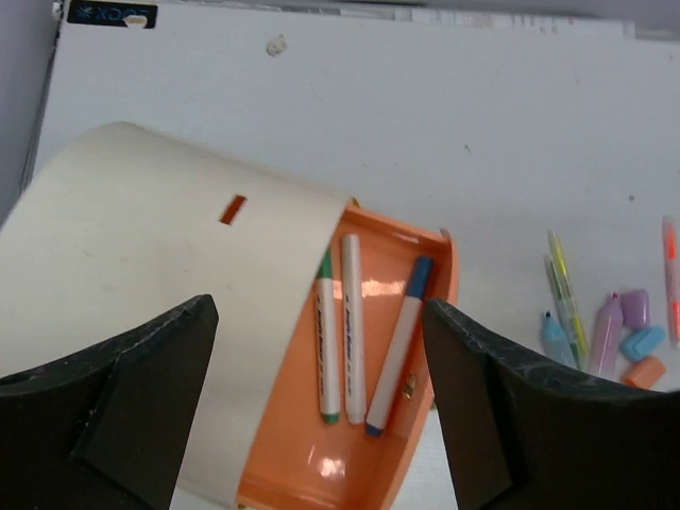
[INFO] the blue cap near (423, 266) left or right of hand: right
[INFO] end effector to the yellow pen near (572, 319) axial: 15.9 centimeters
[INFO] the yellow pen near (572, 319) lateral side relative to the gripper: right
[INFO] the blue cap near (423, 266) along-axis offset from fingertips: 9.4 centimeters
